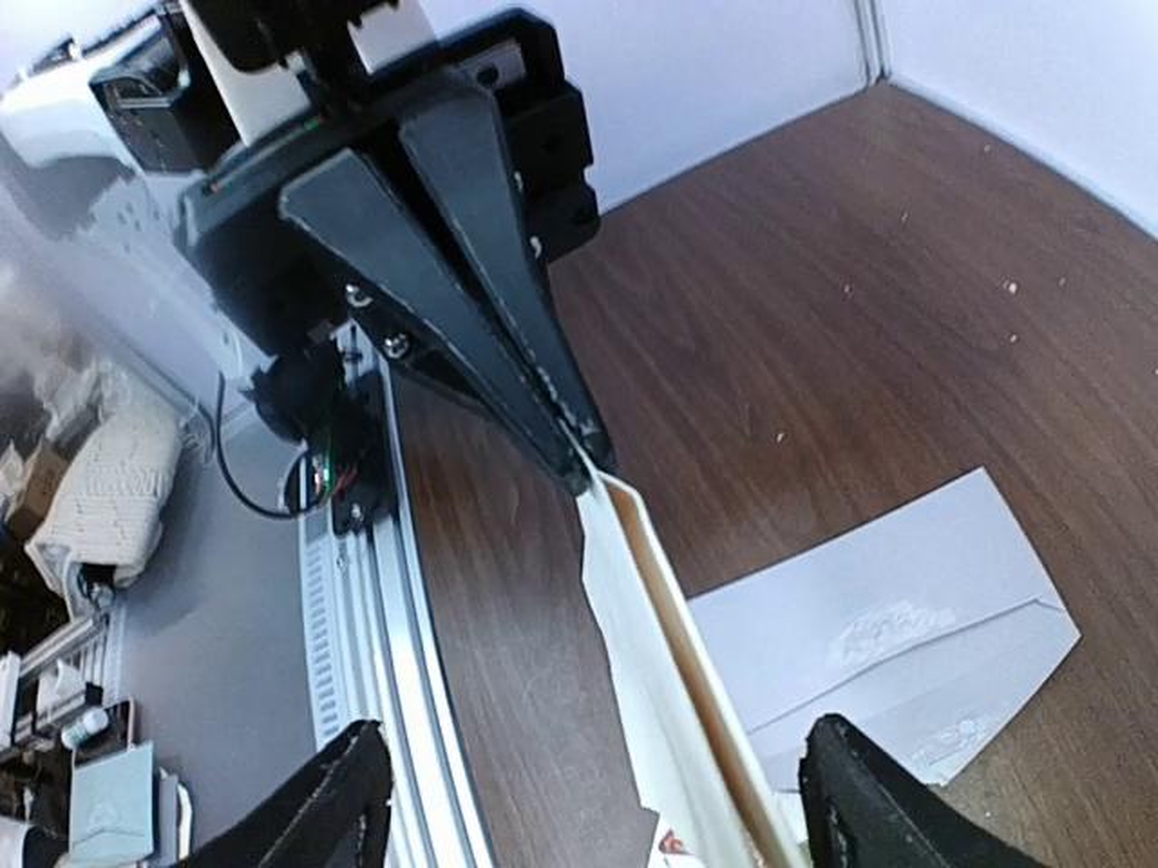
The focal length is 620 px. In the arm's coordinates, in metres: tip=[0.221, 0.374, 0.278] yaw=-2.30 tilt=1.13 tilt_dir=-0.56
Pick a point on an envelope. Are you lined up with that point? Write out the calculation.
Envelope: at (918, 624)
Where the gripper would land if it went straight down: (768, 813)
Offset right in the picture ≈ 0.102 m
Offset up in the picture ≈ 0.090 m
Picture right, in the arm's axes = (cos(yaw), sin(yaw)) = (cos(-2.30), sin(-2.30)) = (-0.666, -0.746)
Picture up, in the arm's axes = (-sin(yaw), cos(yaw)) = (0.746, -0.666)
Move = offset right * picture right + offset up * picture up = 0.102 * (-0.666, -0.746) + 0.090 * (0.746, -0.666) = (-0.001, -0.136) m
Target = tip + move = (0.221, 0.374) + (-0.001, -0.136) = (0.220, 0.238) m
Distance to move = sqrt((-0.001)^2 + (-0.136)^2) = 0.136 m
Lined up (within 0.02 m)? 0.136 >= 0.02, so no
